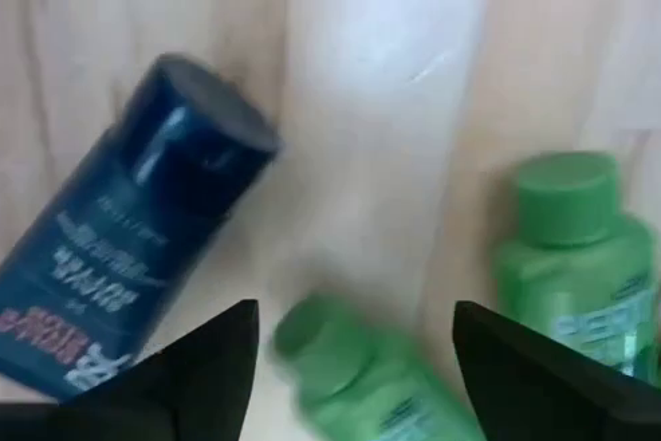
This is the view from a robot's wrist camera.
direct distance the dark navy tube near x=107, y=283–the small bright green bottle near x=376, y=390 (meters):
0.070
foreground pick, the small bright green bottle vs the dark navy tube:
dark navy tube
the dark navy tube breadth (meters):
0.031
